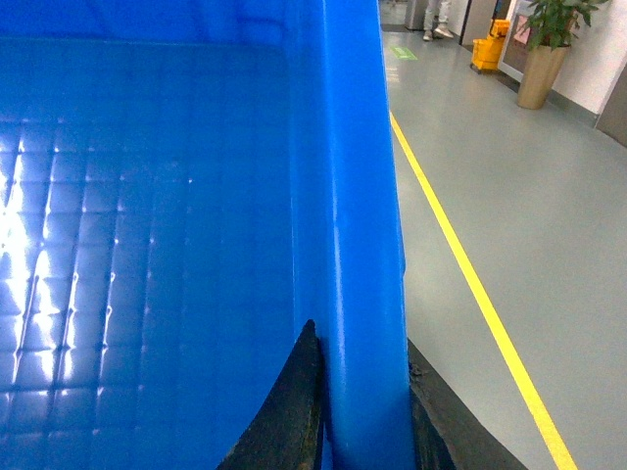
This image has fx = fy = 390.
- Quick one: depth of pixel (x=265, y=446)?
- ~6.1 centimetres
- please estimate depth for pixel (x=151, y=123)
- ~25.8 centimetres
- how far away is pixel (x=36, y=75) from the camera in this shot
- ~25.6 centimetres
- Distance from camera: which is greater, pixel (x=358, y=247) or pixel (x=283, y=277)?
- pixel (x=283, y=277)
